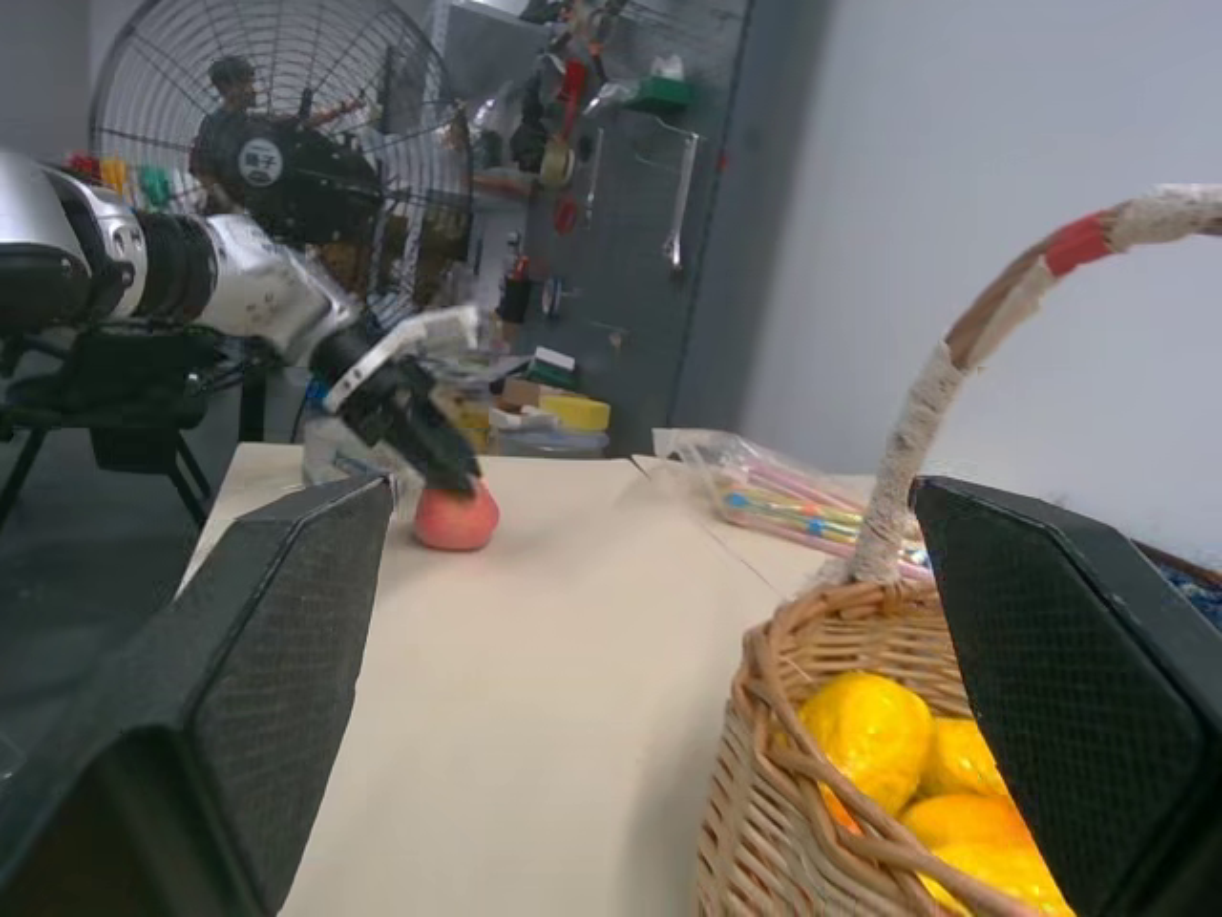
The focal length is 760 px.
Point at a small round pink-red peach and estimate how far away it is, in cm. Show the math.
Location: (451, 520)
Endpoints: (415, 516), (499, 516)
Apparent size = 499 - 415 = 84 px
Actual size ≈ 5.7 cm
Distance from the camera = focal length × actual size / apparent size = 760 × 5.7 / 84 = 51.6 cm
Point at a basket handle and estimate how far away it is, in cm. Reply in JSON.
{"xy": [1177, 211], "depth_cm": 20.5}
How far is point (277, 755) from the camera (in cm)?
6.6
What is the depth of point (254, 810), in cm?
6.3
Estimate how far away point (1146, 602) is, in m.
0.064
